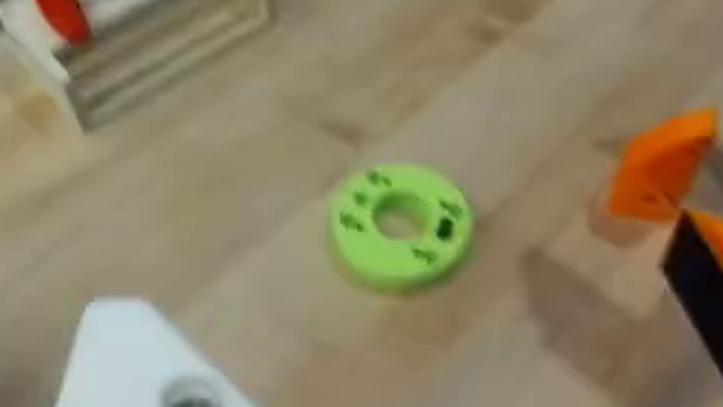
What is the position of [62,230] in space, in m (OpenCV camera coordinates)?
(-0.203, 0.019, 0.527)

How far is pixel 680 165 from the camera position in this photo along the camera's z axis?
48.6cm

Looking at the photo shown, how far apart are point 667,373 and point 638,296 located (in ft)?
0.16

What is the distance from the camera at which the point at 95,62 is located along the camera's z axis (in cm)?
55.5

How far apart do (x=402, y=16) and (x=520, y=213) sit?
0.21 m

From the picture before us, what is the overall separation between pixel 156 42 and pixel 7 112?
0.425 ft

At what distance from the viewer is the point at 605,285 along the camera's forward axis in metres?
0.50

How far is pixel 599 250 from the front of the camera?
515 millimetres

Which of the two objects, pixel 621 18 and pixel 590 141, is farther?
pixel 621 18

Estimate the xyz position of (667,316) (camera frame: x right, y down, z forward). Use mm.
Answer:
(180, 67, 488)

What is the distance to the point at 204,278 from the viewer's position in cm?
50.5

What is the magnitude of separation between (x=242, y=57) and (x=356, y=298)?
0.765 ft

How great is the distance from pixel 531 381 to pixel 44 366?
288mm

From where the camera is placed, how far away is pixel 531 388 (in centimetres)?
46.2

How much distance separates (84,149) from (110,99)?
0.04m

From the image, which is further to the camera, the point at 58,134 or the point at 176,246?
the point at 58,134

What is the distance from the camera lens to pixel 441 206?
0.51 metres

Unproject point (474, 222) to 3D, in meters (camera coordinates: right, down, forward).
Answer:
(0.073, 0.012, 0.530)

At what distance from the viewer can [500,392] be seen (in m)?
0.46

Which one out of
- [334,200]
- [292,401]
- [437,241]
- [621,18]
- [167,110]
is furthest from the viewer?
[621,18]

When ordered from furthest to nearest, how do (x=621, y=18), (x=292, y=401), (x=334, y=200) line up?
(x=621, y=18)
(x=334, y=200)
(x=292, y=401)

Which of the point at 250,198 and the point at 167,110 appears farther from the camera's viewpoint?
the point at 167,110

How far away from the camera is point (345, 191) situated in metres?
0.52
